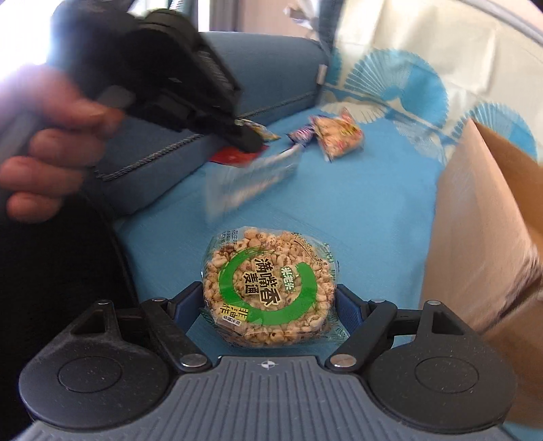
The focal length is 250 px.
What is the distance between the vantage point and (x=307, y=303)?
116 millimetres

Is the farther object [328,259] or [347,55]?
[347,55]

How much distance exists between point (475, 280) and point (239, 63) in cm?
36.5

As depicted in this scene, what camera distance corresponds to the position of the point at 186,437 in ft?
0.11

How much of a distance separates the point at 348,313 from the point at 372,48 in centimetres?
61.9

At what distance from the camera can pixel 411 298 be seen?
19.9cm

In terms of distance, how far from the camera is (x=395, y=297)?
0.20 m

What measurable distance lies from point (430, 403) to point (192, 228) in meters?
0.23

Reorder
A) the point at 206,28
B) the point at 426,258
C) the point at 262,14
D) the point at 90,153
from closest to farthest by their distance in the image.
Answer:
the point at 90,153 → the point at 426,258 → the point at 206,28 → the point at 262,14

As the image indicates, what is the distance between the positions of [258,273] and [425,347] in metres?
0.08

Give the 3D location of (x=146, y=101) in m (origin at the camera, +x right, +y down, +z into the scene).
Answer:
(-0.077, -0.080, 0.133)

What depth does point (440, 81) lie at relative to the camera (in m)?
0.42

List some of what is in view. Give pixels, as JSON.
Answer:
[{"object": "green ring", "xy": [268, 288]}]

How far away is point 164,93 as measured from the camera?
13.4 cm

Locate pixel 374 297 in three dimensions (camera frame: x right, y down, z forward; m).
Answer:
(0.090, 0.060, 0.197)

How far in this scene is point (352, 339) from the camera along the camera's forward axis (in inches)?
2.61

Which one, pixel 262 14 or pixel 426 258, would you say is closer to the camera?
pixel 426 258

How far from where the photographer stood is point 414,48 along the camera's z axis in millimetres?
411
